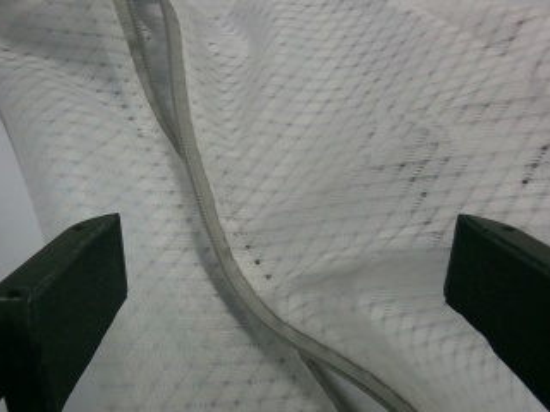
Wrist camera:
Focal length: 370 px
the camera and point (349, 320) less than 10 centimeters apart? No.
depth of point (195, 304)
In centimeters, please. About 12.7 centimeters.
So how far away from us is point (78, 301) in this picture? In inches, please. About 2.7 inches.
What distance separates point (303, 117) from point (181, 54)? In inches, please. About 2.3 inches.
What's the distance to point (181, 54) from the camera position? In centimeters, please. About 15.6 centimeters.
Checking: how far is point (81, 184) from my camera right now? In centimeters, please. About 13.7 centimeters.
